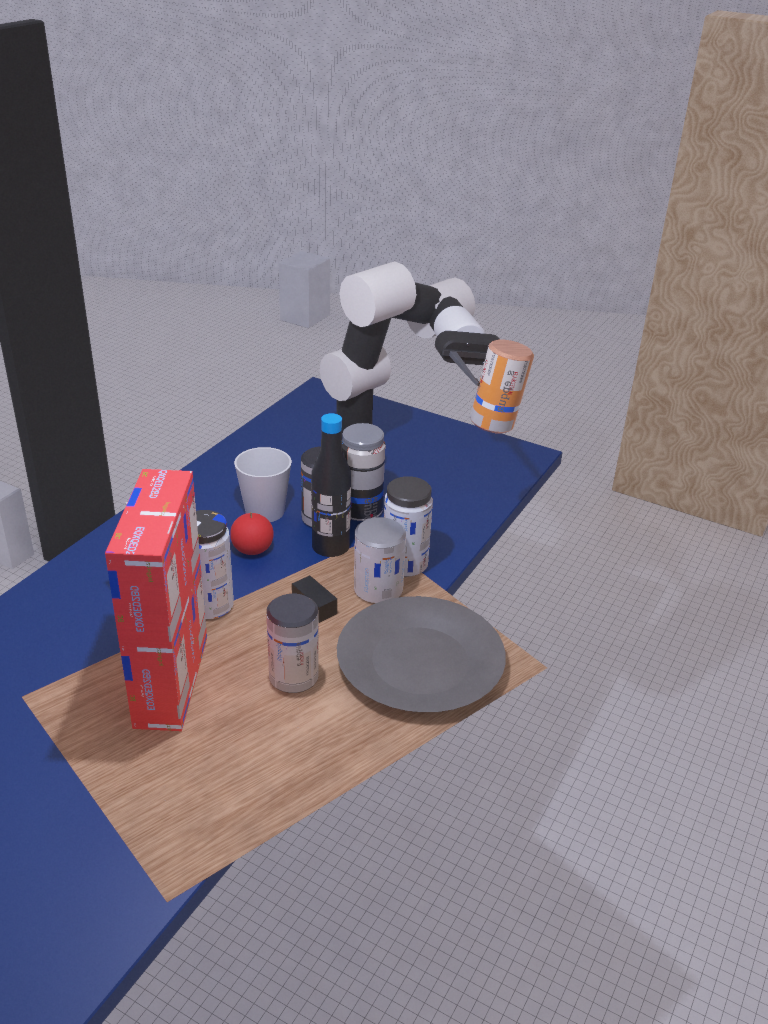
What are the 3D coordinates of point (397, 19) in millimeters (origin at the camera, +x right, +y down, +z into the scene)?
(53, -1926, 3902)

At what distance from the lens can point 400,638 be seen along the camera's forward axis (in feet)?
4.613

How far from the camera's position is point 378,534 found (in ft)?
4.688

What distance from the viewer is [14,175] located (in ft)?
7.615

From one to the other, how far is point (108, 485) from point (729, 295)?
6.126ft

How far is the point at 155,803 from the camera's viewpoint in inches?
45.77

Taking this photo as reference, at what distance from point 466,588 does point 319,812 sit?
2.871 ft

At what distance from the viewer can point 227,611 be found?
4.707 feet

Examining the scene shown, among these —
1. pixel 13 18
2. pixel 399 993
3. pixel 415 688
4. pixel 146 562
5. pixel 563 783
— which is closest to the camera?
pixel 146 562

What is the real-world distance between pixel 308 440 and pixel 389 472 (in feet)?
0.597

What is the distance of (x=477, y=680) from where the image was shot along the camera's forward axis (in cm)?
133.2

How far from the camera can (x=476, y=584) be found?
285.3 centimetres

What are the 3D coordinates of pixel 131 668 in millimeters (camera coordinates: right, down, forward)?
(-303, 188, 1195)

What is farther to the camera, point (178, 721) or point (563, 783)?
point (563, 783)

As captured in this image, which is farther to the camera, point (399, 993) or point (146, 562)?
point (399, 993)

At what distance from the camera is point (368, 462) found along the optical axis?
1574 millimetres

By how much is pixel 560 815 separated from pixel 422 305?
3.960 ft
